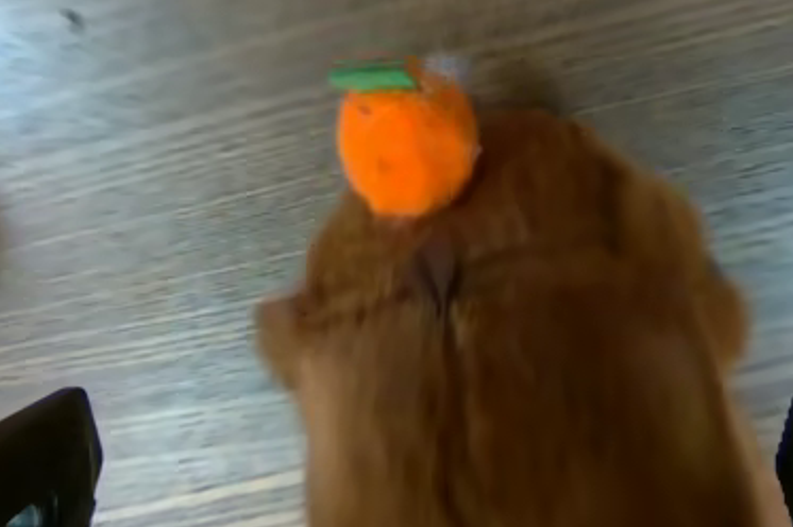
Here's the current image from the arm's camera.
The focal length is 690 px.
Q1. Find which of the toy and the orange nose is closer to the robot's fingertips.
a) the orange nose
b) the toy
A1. b) the toy

